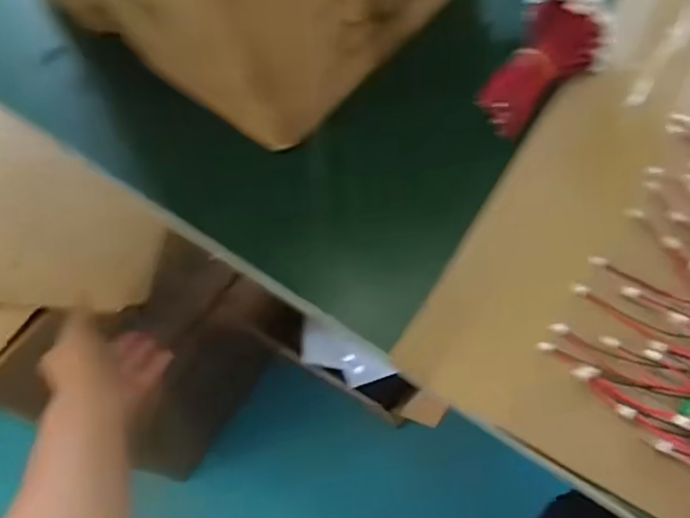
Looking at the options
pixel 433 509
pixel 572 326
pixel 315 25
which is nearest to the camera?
pixel 572 326

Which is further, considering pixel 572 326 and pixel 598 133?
pixel 598 133

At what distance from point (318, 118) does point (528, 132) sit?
0.473ft

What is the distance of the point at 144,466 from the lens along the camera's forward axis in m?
1.071

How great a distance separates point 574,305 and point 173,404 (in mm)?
892

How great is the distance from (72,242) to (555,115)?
2.106 feet

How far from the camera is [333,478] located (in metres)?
1.165

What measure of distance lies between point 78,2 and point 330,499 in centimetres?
93.5

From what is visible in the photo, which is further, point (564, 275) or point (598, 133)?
point (598, 133)

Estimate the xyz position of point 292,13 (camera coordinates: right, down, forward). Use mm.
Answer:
(-27, -138, 369)

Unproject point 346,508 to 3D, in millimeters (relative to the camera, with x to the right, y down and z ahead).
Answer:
(6, 474, 1152)

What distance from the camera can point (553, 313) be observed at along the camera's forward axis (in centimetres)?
35.3

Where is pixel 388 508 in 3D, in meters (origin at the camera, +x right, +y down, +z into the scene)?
(0.083, 0.476, 1.146)

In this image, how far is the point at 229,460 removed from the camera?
1136 mm

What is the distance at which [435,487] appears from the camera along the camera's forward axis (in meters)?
1.128

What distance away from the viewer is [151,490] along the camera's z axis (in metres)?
1.074

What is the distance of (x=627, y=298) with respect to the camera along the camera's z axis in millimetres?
342

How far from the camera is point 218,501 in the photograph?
1.121m

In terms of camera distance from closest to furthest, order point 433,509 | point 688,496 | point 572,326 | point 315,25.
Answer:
point 688,496 → point 572,326 → point 315,25 → point 433,509

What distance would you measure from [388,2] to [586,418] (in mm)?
296

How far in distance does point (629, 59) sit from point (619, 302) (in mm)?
192

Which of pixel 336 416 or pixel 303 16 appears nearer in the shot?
pixel 303 16

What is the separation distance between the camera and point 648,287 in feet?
1.116
